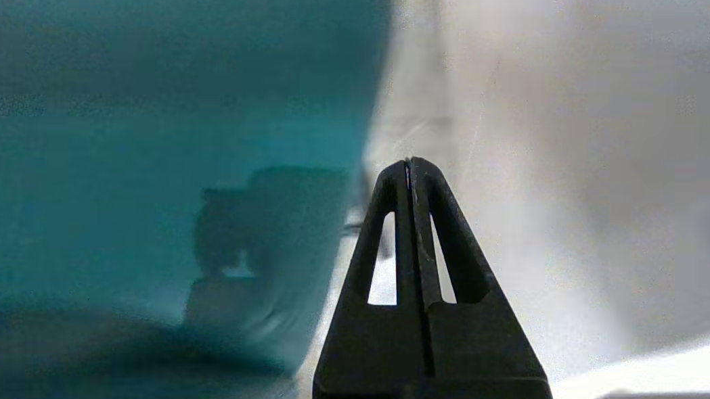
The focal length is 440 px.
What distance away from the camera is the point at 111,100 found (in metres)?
0.231

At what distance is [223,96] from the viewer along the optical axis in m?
0.232

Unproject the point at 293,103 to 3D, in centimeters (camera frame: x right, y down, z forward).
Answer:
(-3.2, -5.1, 23.1)

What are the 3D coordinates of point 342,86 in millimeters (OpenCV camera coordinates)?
(-6, -61, 235)

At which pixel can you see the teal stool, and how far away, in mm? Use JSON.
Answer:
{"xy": [142, 113], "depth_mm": 229}

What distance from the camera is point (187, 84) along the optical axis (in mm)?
233

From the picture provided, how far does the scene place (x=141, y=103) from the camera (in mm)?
231

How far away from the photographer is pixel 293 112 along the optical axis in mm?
229

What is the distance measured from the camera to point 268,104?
23.1 centimetres

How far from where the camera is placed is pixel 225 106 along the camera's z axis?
0.756ft

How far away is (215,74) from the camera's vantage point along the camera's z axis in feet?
0.771
